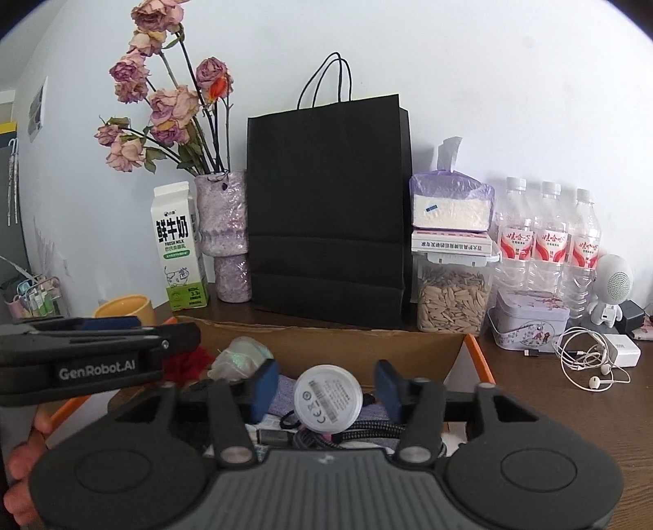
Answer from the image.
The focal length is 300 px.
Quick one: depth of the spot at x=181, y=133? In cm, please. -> 38.2 centimeters.
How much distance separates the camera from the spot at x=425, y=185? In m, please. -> 0.327 meters.
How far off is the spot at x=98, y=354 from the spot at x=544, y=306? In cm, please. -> 44.3 centimeters.
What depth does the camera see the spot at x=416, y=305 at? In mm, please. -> 441 millimeters.
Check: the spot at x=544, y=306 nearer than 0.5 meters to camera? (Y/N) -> Y.
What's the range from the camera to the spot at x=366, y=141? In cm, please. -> 35.8 centimeters.
